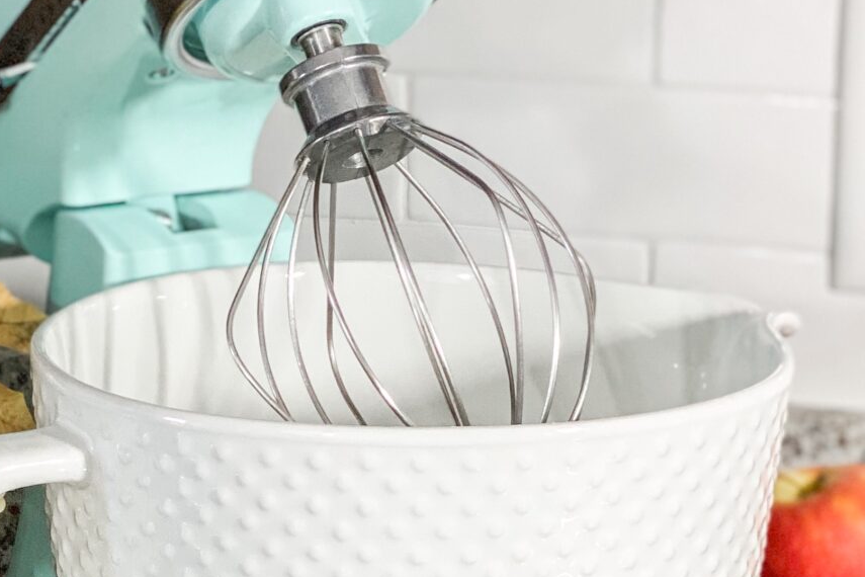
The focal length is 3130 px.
Estimate, in the real 3D scene, the distance from the whisk wire loop @ (339, 333) to the surface at (812, 34).
[A] 56 centimetres
[B] 35 centimetres
B

Estimate, in the real 3D scene, the distance from the surface at (794, 536) to the surface at (655, 436).
[A] 66 centimetres
[B] 264 centimetres
[C] 132 centimetres
[D] 33 centimetres
D

In this picture, how far from the camera is the surface at (794, 536)?
[A] 205 centimetres
[B] 116 centimetres
[C] 361 centimetres
B

How far is the whisk wire loop @ (339, 333) from me, looking through this camera?
[A] 215 centimetres
[B] 102 centimetres
[C] 451 centimetres
[D] 49 centimetres
B

